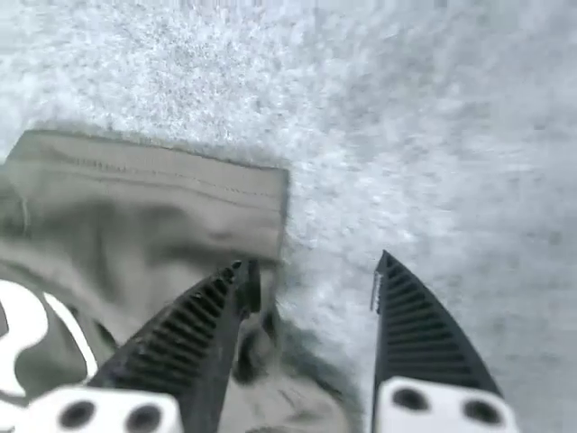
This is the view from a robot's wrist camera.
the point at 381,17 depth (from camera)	15.5cm
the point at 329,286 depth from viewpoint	20.3cm
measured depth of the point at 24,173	18.5cm
